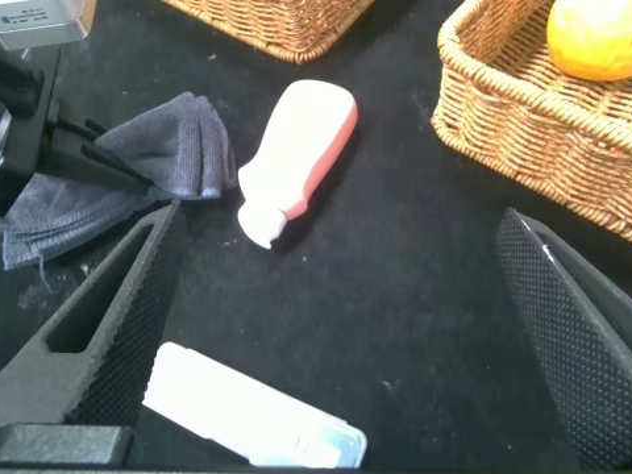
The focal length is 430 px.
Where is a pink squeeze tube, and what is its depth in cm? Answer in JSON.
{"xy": [310, 127], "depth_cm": 27.4}
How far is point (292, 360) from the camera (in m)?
0.240
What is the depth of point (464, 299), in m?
0.234
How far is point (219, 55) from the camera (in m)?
0.360
